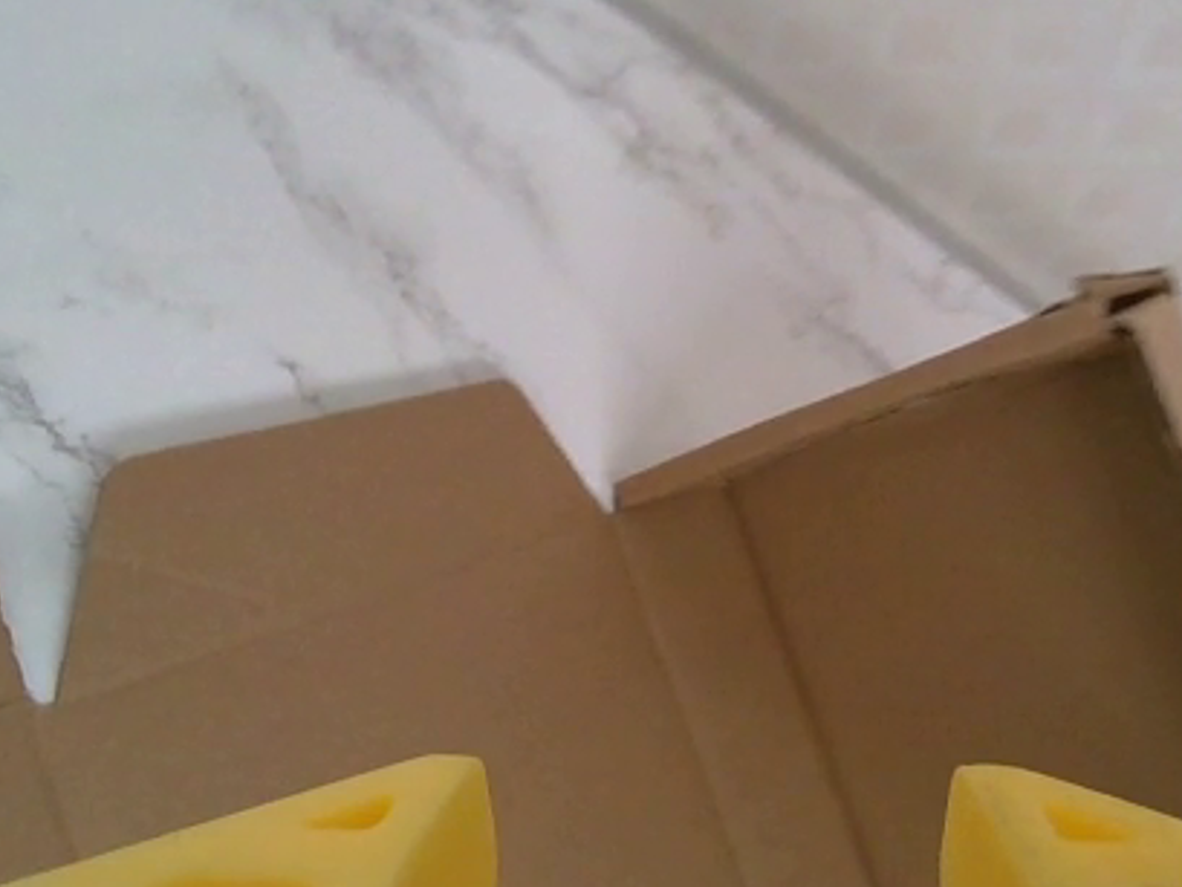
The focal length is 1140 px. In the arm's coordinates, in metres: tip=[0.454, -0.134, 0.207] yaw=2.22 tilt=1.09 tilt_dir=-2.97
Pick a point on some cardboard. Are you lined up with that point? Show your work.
Cardboard: at (721, 686)
Spot straight below the gripper: (98, 874)
Offset right in the picture ≈ 0.168 m
Offset up in the picture ≈ 0.063 m
Picture right, in the arm's axes = (cos(yaw), sin(yaw)) = (cos(2.22), sin(2.22)) = (-0.605, 0.797)
Picture up, in the arm's axes = (-sin(yaw), cos(yaw)) = (-0.797, -0.605)
Move = offset right × picture right + offset up × picture up = 0.168 × (-0.605, 0.797) + 0.063 × (-0.797, -0.605) = (-0.152, 0.096) m
New position = tip + move = (0.454, -0.134) + (-0.152, 0.096) = (0.302, -0.038) m
Distance to move = √((-0.152)² + 0.096²) = 0.180 m
Lined up (within 0.02 m)? 0.180 ≥ 0.02, so no
